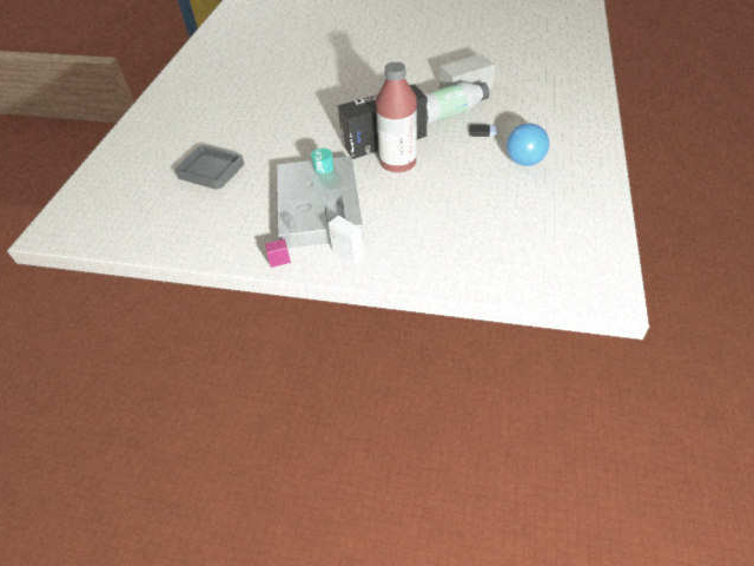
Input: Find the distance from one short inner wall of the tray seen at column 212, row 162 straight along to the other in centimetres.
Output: 7.7 centimetres
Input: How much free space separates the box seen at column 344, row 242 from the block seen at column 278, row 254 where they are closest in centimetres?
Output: 6.1 centimetres
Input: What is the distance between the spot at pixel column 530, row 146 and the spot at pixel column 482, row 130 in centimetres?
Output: 12.9 centimetres
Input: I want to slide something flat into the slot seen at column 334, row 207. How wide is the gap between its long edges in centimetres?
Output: 2.8 centimetres
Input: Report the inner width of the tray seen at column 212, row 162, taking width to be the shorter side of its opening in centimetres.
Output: 6.7 centimetres
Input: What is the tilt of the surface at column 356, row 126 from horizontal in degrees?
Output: 90°
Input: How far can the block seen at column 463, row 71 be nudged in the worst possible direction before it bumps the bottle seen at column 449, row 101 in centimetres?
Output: 1.1 centimetres
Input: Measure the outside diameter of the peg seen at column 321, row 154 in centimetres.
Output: 3.2 centimetres
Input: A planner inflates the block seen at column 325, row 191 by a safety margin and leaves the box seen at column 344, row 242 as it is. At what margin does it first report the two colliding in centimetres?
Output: 0.6 centimetres
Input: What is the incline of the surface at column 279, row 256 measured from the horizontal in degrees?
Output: 89°
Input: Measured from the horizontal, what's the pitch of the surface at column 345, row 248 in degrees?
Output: 90°
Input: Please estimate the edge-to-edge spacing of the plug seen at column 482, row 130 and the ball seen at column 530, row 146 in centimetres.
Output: 5.3 centimetres
